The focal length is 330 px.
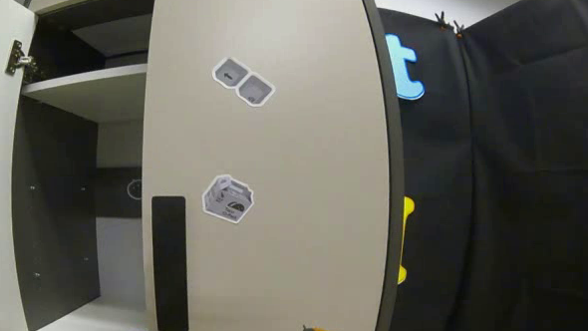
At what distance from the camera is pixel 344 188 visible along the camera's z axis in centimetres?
32.1

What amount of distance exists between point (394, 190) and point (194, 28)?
29.7cm

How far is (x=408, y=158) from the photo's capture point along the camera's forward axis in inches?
41.28

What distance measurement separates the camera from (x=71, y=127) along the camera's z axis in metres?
0.502

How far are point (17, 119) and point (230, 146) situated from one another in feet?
1.122

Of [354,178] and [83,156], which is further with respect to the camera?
[83,156]

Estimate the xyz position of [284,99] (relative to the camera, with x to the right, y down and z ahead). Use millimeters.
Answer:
(-8, -78, 325)

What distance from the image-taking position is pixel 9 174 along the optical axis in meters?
0.313

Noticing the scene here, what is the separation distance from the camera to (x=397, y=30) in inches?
45.34

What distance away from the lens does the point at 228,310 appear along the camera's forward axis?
0.290 m

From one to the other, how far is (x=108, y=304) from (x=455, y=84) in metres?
1.402

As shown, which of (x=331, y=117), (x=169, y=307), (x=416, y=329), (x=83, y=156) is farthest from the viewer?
(x=416, y=329)

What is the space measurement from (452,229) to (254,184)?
0.986 meters

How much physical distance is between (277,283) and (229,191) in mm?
115

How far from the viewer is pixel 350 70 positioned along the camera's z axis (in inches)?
13.42

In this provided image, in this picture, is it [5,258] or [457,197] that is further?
[457,197]

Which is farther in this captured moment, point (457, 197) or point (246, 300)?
point (457, 197)

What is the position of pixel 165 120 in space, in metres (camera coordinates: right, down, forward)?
(-0.128, -0.055, 0.304)

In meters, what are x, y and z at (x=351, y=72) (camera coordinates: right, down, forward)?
(0.067, -0.117, 0.341)

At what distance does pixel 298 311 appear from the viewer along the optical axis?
0.300 m

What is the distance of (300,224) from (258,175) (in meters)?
0.068

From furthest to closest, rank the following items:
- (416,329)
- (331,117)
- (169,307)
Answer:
(416,329) > (331,117) > (169,307)

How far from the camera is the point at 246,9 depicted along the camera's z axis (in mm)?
336
